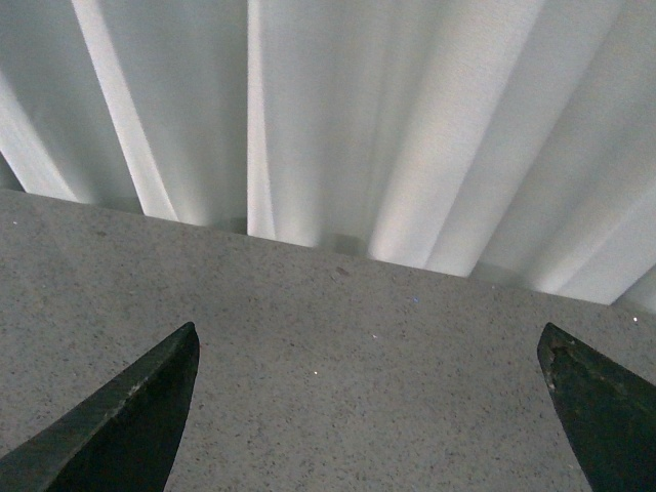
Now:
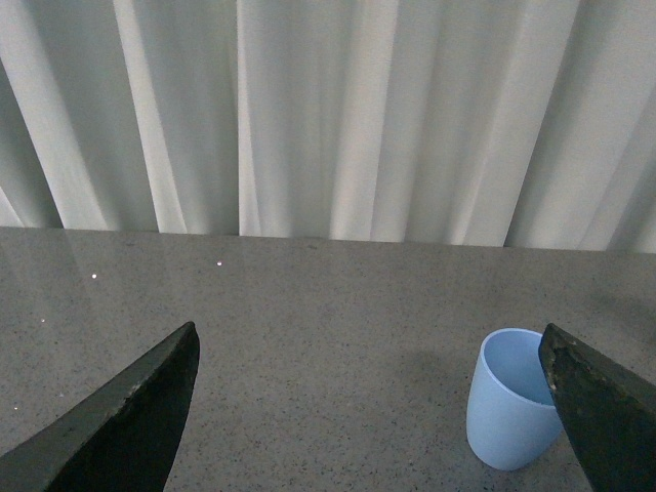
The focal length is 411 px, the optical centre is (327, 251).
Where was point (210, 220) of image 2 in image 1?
[209, 213]
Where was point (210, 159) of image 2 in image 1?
[209, 132]
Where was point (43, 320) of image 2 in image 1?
out of view
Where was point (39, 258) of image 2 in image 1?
out of view
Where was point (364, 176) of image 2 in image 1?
[433, 195]
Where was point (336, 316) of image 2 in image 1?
[358, 418]
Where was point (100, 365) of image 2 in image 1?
hidden
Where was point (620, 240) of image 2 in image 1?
out of view
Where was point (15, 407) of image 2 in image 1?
out of view
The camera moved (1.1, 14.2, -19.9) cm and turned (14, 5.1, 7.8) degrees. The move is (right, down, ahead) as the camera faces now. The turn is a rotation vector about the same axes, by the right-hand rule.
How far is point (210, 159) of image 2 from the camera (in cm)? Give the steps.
Match in image 1: (209, 132)
Lens distortion: small
Without the rotation = (209, 132) rotated by (-14, -5.1, -7.8) degrees = (165, 253)
Parallax in y = 253 - 159 = 94 px
Pixels from centre = 253 - 251 = 2 px
Depth = (focal length · move down - pixels from centre · move ahead) / parallax = (411 · 14.2 - 2 · (-19.9)) / 94 = (5836.2 - (-39.8)) / 94 = 5876 / 94 = 62.5 cm
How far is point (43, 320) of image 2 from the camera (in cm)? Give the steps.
Match in image 1: out of view, so can't triangulate
Depth by eye ≈ 48.6 cm
